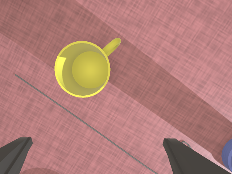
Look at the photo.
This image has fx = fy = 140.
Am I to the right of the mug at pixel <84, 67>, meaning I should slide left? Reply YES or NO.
YES
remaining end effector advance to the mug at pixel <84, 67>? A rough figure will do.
About 22 centimetres
